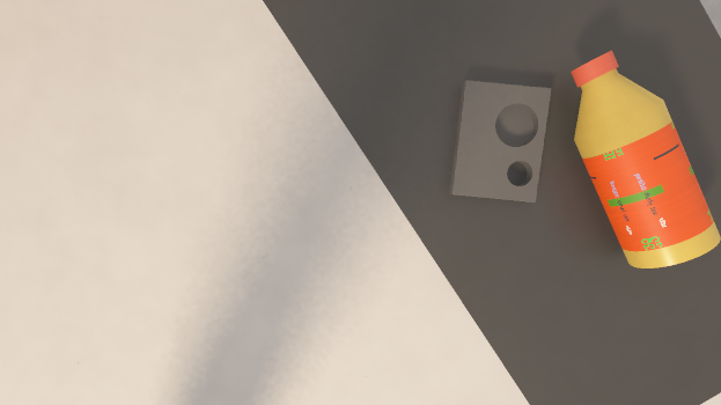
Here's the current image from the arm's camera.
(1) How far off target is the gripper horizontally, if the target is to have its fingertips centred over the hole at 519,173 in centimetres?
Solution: 13.3 cm
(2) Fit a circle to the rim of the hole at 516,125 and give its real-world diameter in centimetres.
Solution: 3.5 cm
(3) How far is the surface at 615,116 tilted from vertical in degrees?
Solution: 50 degrees
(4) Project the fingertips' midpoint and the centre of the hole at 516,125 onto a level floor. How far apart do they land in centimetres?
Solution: 15.6 cm
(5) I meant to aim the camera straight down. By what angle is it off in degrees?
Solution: 3 degrees
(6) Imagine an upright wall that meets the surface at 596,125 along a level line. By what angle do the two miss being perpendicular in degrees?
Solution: 60 degrees
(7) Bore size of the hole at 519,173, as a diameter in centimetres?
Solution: 2.1 cm
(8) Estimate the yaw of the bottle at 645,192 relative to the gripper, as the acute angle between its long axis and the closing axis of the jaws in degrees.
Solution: 64 degrees
